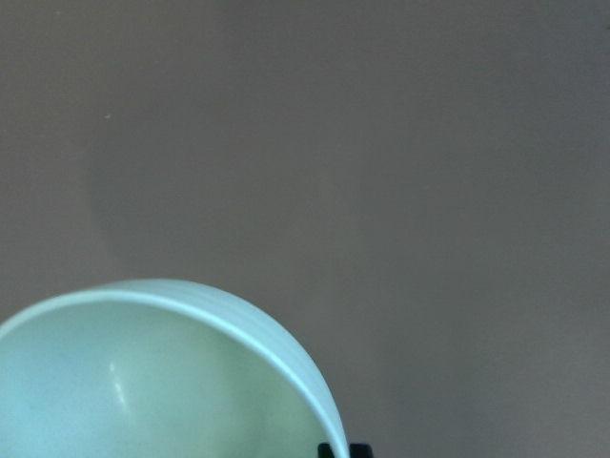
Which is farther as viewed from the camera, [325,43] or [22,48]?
[22,48]

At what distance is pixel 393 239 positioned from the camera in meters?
0.218

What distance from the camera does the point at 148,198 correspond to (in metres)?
0.252

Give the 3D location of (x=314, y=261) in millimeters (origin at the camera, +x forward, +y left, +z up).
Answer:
(236, -4, -18)

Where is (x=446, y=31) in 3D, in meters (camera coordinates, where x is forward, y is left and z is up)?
(0.181, -0.058, 0.080)

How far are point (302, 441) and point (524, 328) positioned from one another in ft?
0.393

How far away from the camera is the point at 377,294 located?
0.231 meters

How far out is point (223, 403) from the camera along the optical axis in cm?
18.5

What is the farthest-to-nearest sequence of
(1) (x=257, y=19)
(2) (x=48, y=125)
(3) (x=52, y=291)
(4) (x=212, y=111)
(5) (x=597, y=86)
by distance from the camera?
(3) (x=52, y=291), (2) (x=48, y=125), (4) (x=212, y=111), (1) (x=257, y=19), (5) (x=597, y=86)

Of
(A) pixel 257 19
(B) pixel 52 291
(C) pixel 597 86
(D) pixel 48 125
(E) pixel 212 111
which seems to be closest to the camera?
(C) pixel 597 86

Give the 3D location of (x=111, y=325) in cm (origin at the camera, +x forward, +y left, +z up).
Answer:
(17.2, 7.6, -3.8)

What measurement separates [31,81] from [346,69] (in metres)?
0.180

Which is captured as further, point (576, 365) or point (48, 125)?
point (48, 125)

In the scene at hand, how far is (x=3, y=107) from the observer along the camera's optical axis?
26.0 cm

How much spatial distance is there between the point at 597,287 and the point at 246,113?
0.599 ft

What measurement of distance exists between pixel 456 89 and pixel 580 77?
0.047 metres

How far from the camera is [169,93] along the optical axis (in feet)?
0.742

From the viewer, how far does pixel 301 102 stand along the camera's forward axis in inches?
8.19

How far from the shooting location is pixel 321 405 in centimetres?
16.2

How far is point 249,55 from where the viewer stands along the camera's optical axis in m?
0.208

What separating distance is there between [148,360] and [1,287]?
0.208m
